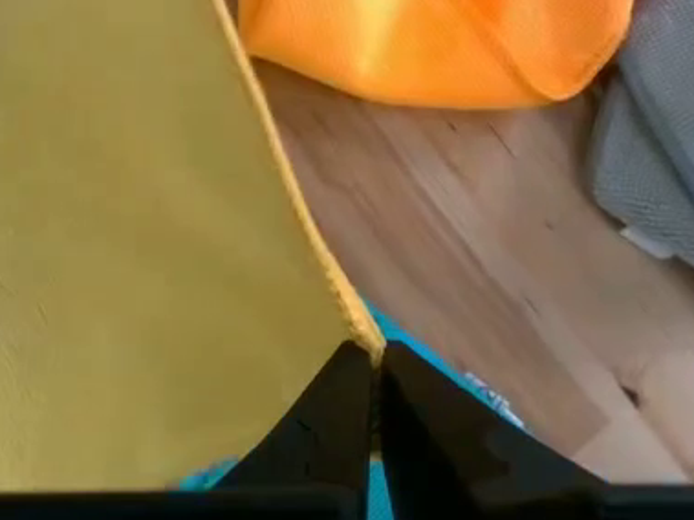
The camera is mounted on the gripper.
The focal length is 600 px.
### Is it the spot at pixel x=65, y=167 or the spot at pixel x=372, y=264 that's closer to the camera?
The spot at pixel x=65, y=167

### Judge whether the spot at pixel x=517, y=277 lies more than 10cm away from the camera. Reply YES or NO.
YES

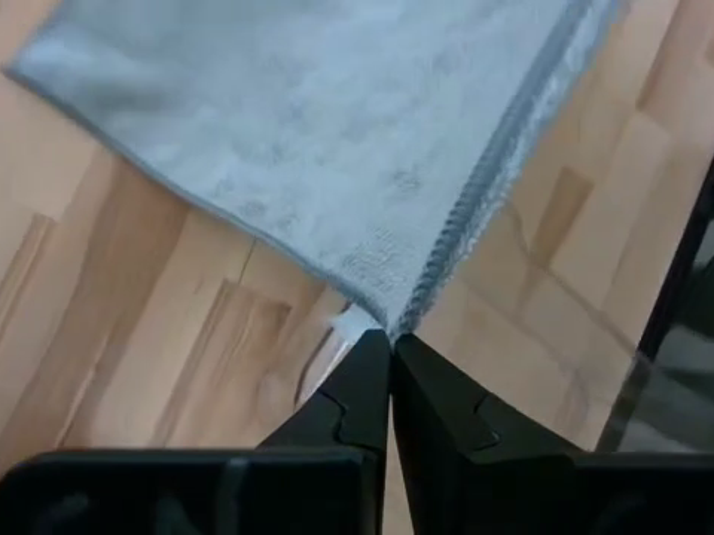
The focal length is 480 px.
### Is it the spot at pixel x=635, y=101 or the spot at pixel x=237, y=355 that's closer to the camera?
The spot at pixel x=237, y=355

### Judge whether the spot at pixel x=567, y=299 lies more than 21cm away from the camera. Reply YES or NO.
YES

